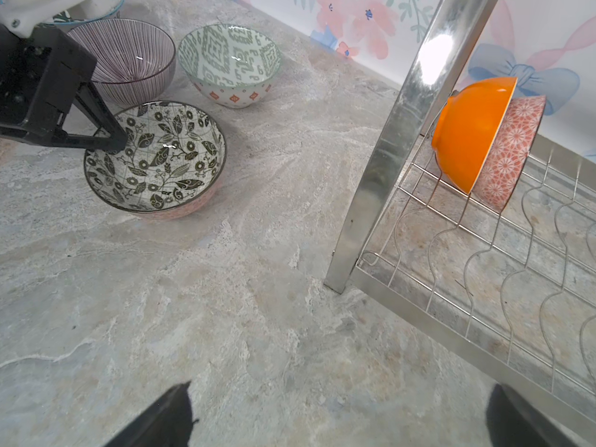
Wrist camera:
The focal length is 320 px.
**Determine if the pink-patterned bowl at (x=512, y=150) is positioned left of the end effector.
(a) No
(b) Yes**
a

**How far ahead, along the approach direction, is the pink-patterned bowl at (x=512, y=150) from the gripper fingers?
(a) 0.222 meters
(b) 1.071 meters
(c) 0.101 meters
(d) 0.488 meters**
a

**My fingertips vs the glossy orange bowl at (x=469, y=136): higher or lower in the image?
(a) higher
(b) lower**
b

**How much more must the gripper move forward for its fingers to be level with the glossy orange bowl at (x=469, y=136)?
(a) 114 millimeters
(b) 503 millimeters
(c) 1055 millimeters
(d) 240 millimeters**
d

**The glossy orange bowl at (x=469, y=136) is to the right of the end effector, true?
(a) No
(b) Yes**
b

